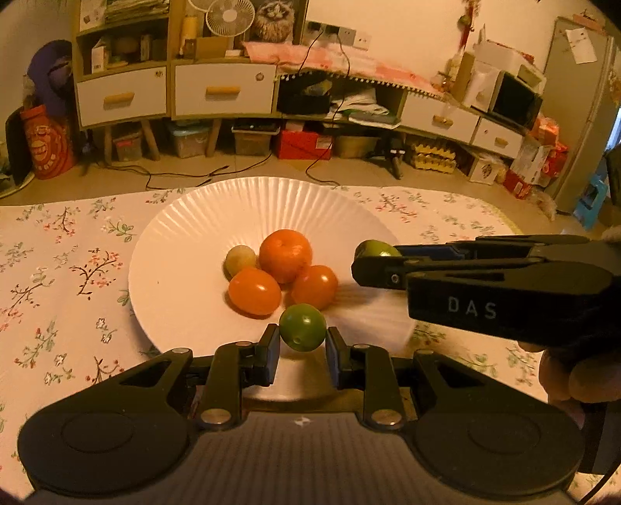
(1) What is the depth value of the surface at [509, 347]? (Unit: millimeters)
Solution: 210mm
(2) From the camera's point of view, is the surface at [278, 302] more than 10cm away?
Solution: Yes
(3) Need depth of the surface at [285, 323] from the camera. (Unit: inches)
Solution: 6.0in
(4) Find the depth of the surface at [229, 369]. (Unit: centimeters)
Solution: 8.4cm
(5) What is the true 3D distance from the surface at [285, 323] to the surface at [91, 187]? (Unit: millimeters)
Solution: 1072mm
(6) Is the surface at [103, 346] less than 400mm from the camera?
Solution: Yes
